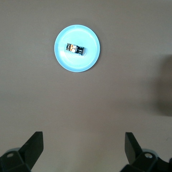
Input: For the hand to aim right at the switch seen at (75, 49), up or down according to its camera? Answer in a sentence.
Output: To aim directly at the switch seen at (75, 49), the end effector must shift, in its own camera frame, up.
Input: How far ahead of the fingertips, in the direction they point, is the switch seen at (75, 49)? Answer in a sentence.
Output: Along where the gripper points, the separation between its tips and the switch seen at (75, 49) is 39.1 centimeters.
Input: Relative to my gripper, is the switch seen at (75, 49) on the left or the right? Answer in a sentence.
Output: Relative to the gripper, the switch seen at (75, 49) is on the left.
